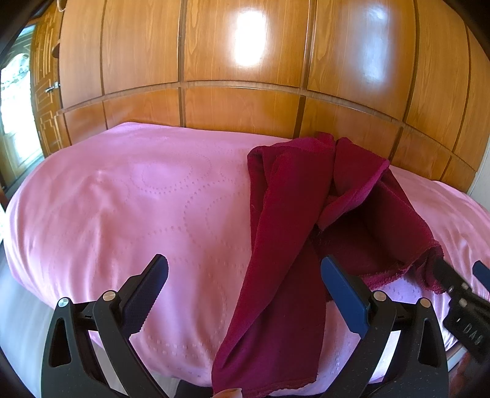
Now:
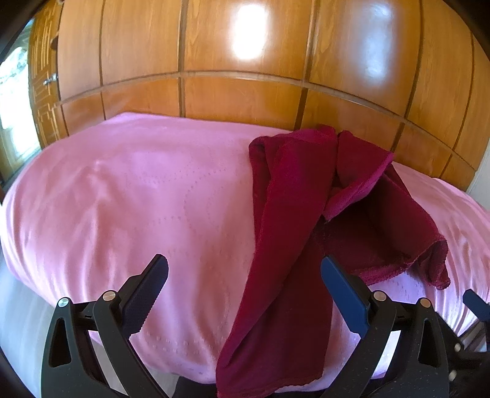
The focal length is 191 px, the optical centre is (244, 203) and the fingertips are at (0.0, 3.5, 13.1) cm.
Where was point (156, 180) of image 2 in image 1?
[156, 191]
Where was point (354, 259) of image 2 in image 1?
[349, 266]
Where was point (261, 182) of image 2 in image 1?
[258, 193]
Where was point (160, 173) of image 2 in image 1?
[161, 184]
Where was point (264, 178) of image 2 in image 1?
[261, 187]
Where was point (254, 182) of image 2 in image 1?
[252, 192]
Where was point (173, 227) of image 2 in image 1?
[173, 236]
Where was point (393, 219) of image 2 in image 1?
[389, 226]
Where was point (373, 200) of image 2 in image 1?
[369, 207]
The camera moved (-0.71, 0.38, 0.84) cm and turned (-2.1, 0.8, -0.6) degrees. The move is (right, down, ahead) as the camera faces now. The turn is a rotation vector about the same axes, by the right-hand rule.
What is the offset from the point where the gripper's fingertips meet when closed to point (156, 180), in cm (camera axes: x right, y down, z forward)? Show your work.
In image 1: (156, 191)
Lens distortion: small
Corrected for the turn = (156, 191) rotated by (2.1, -0.8, 0.6) degrees = (153, 183)
Parallax in x = 153 - 156 = -3 px, too small to triangulate
Depth by eye ≈ 28.9 cm
Right of the camera ≈ -14.6 cm
Down from the camera ≈ -3.8 cm
From the fingertips = (right, down, depth) - fingertips = (-14.6, -3.8, 28.9) - (0.0, 3.5, 13.1) = (-14.6, -7.3, 15.8) cm
Between the fingers? no
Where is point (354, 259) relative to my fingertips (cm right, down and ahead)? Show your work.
In image 1: (349, 266)
Lens distortion: too large to triangulate
Depth by eye ≈ 19.1 cm
Right of the camera ≈ 12.9 cm
Down from the camera ≈ 6.5 cm
From the fingertips = (right, down, depth) - fingertips = (12.9, 6.5, 19.1) - (0.0, 3.5, 13.1) = (12.9, 3.0, 6.0) cm
Between the fingers? no
